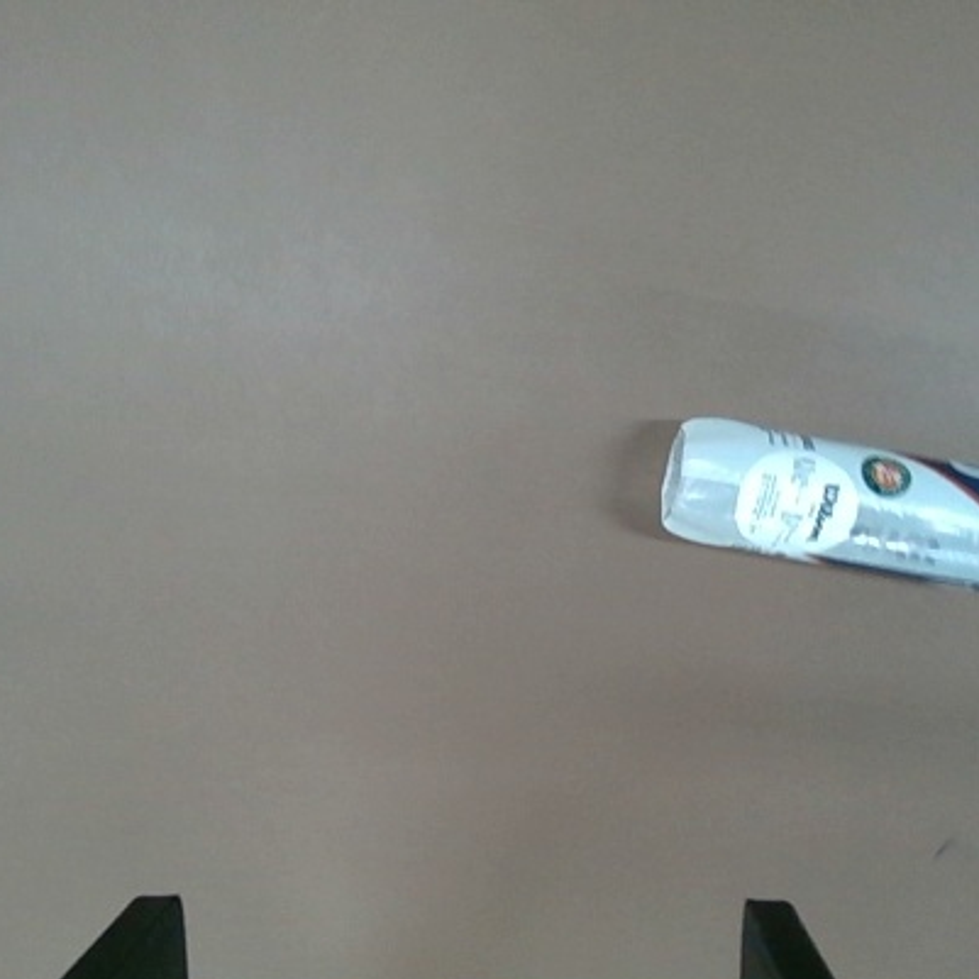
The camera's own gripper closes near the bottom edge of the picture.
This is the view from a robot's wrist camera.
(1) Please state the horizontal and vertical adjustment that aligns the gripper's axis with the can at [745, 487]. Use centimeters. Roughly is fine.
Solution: Right by 14cm, then up by 9cm.
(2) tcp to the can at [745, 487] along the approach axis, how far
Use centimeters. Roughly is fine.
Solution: 38cm.
